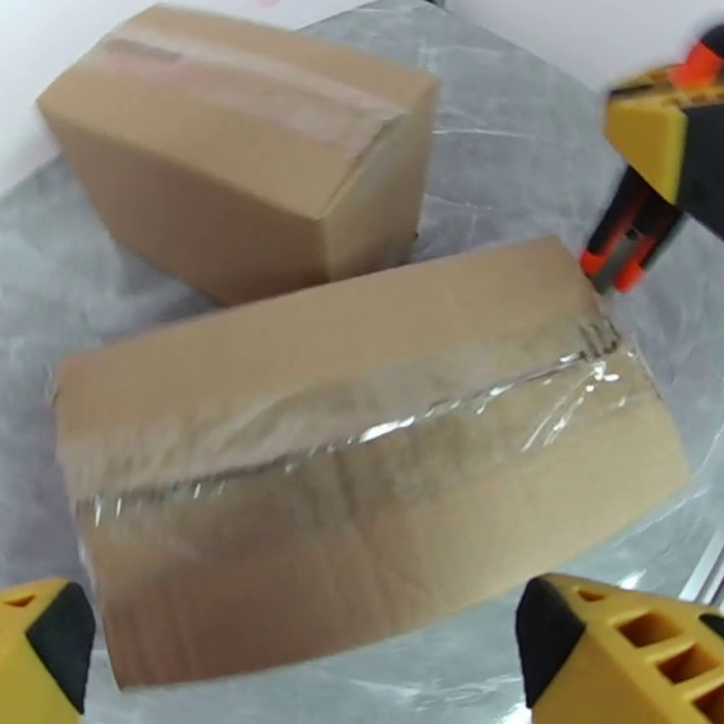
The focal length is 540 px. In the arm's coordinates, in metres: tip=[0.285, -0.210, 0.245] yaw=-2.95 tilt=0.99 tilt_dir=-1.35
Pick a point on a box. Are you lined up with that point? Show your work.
Box: at (251, 155)
Going straight down, the gripper lands at: (327, 614)
Gap right in the image ≈ -0.034 m
Gap up in the image ≈ 0.202 m
Image right, in the arm's axes = (cos(yaw), sin(yaw)) = (cos(-2.95), sin(-2.95)) = (-0.982, -0.190)
Image up, in the arm's axes = (-sin(yaw), cos(yaw)) = (0.190, -0.982)
Move = gap right × image right + gap up × image up = -0.034 × (-0.982, -0.190) + 0.202 × (0.190, -0.982) = (0.072, -0.192) m
New position = tip + move = (0.285, -0.210) + (0.072, -0.192) = (0.357, -0.402) m
Length of the move = √(0.072² + (-0.192)²) = 0.205 m
Lined up (within 0.02 m)? 0.205 ≥ 0.02, so no
